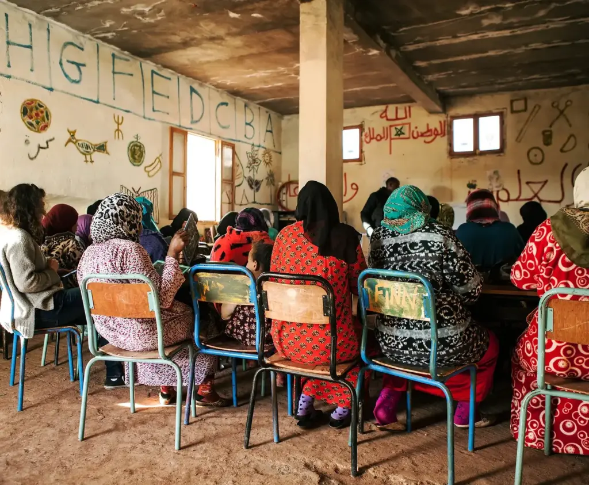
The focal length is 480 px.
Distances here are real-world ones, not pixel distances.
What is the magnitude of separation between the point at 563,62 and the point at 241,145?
485cm

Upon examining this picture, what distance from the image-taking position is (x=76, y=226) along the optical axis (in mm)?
3996

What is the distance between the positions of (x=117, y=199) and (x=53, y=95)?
3306 mm

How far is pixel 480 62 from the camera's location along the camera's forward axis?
6309mm

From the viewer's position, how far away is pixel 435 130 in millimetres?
8164

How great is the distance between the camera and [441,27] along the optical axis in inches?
204

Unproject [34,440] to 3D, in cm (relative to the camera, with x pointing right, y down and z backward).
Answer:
(-120, 92, -223)

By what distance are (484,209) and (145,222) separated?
240 centimetres

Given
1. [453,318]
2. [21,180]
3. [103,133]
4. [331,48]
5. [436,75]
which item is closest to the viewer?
[453,318]

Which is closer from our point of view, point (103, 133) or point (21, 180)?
point (21, 180)

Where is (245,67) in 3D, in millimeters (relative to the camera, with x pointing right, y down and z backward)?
(-661, -2357, -6461)

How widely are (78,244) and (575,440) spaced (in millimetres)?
3226

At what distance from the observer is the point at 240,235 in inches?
118

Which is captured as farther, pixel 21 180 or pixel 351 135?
pixel 351 135

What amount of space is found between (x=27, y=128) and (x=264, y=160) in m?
4.67

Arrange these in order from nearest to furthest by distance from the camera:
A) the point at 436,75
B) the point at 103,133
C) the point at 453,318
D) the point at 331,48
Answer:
the point at 453,318 → the point at 331,48 → the point at 103,133 → the point at 436,75

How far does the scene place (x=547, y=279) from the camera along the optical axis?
195 centimetres

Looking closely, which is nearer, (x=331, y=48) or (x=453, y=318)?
(x=453, y=318)

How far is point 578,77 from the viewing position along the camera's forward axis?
6.91 metres

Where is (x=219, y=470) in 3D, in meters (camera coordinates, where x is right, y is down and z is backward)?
(-0.30, 0.92, -1.94)

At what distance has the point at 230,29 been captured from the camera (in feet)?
17.0

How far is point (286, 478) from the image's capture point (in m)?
1.88

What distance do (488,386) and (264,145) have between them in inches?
282
